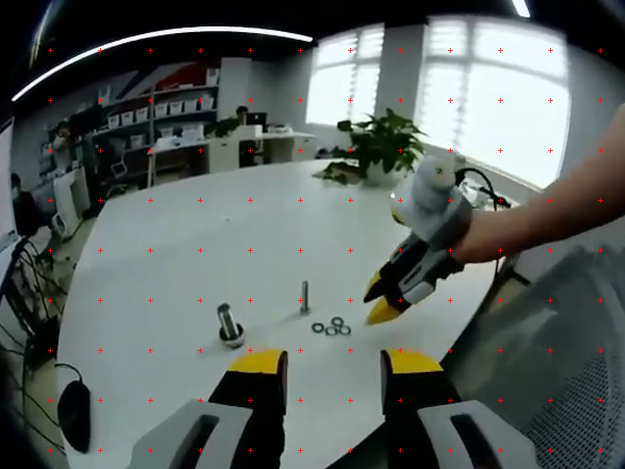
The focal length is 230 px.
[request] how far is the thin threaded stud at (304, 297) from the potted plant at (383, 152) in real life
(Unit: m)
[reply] 0.72 m
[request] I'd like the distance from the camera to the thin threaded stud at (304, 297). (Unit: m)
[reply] 0.33 m
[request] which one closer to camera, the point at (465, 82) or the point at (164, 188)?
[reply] the point at (164, 188)
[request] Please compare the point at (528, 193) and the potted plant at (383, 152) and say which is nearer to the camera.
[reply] the potted plant at (383, 152)
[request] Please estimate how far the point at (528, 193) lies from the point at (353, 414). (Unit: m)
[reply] 2.33 m
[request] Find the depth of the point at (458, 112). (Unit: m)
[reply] 1.83 m
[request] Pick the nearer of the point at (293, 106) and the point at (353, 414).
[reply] the point at (353, 414)
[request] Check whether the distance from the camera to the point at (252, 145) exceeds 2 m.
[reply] yep
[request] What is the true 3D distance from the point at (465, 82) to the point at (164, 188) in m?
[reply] 2.71 m
